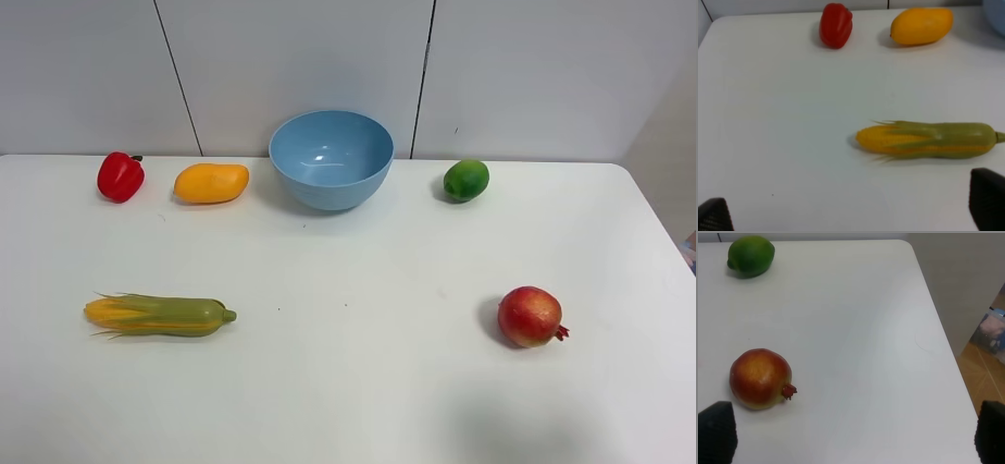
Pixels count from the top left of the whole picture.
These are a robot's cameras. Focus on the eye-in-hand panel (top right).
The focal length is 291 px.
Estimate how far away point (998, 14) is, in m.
0.45
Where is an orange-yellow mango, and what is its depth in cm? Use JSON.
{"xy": [922, 25], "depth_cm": 44.2}
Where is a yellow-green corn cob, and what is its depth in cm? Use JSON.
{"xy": [928, 139], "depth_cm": 32.3}
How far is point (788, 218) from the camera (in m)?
0.30
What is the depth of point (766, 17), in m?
0.55
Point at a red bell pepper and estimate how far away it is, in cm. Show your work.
Position in the image: (835, 24)
Edges: (819, 25), (852, 25)
Size in the image = 852 − 819 = 33 px
Actual size ≈ 5.4 cm
Depth = focal length × actual size / size in the image = 291 × 5.4 / 33 = 47.6 cm
